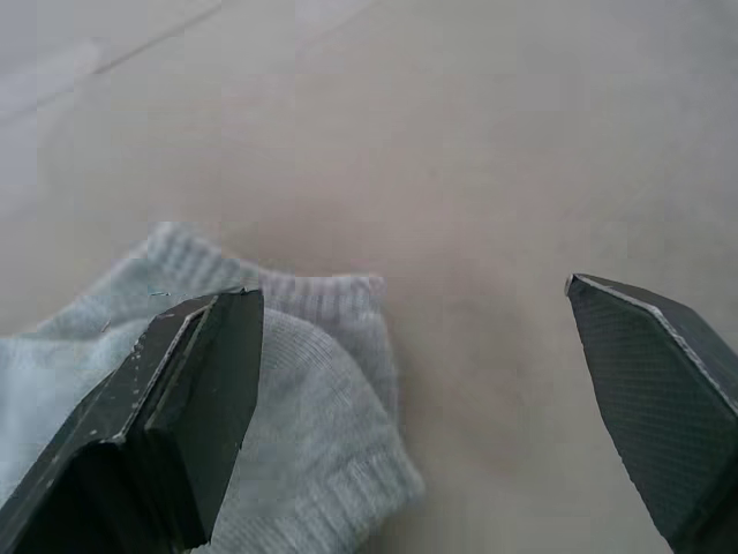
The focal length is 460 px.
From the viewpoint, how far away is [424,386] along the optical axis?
128 mm

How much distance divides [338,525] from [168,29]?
8.45 inches

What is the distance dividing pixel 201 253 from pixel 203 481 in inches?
2.96

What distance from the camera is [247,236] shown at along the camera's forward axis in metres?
0.154

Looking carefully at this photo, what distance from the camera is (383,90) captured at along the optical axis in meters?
0.185

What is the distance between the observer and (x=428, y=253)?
149 millimetres

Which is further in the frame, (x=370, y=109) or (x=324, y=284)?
(x=370, y=109)

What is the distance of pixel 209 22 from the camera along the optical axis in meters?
0.206

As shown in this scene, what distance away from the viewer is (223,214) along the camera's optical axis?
0.159m

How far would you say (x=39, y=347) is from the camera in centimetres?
11.3

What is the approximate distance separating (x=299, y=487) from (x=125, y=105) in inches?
6.56

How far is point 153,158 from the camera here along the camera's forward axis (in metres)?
0.172

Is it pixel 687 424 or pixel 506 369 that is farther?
pixel 506 369

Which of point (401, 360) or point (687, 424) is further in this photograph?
point (401, 360)

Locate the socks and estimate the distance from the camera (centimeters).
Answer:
(301,382), 10.6 centimeters

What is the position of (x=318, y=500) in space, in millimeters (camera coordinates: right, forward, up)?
(-12, 105, -52)

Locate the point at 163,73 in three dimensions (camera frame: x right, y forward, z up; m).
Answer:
(-0.089, 0.193, 0.086)

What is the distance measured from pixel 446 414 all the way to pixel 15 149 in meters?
0.191
